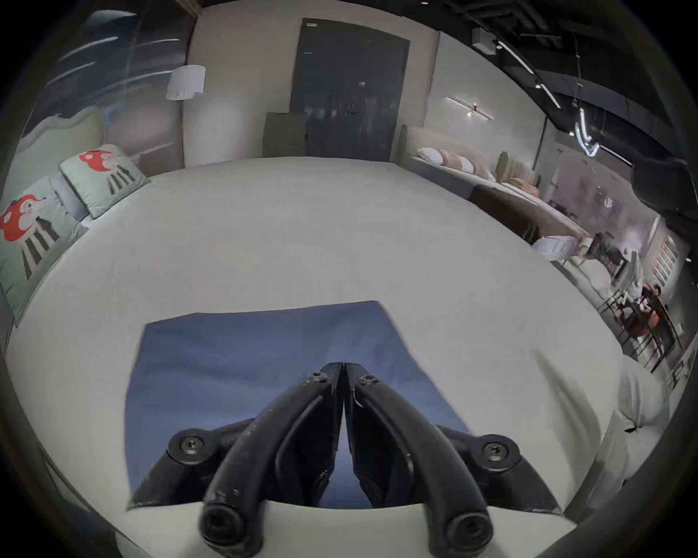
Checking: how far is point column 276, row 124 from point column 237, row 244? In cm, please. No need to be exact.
174

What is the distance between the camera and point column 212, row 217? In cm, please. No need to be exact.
33

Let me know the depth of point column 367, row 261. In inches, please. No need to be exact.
11

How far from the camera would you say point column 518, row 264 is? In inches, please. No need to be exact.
14

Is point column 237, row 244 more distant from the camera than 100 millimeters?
yes

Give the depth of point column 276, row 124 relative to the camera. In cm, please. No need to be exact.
137

